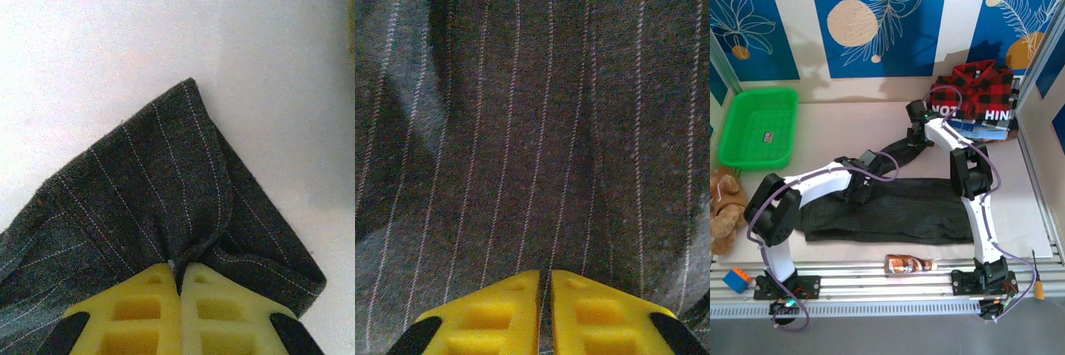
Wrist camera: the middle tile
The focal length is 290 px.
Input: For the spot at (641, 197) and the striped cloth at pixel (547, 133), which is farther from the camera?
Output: The striped cloth at pixel (547, 133)
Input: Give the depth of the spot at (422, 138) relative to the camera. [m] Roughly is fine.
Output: 0.11 m
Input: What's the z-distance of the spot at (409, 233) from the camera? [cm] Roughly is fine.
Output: 11 cm
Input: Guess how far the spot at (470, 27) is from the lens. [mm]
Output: 103 mm
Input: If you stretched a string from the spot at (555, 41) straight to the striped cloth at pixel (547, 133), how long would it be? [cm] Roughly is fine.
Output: 3 cm
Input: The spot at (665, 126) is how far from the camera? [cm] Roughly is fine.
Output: 7 cm
